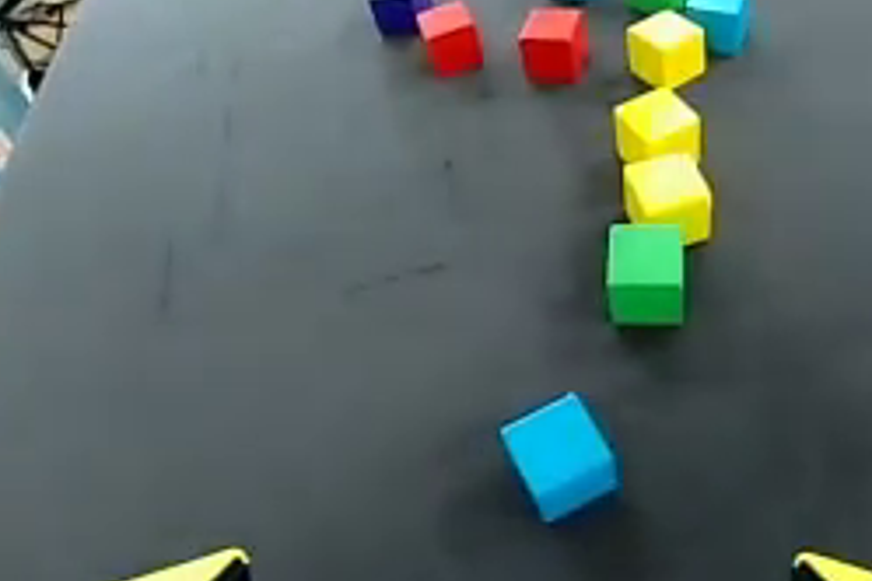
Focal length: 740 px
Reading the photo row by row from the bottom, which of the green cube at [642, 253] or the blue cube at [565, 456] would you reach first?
the blue cube
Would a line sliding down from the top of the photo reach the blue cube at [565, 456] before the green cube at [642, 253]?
no
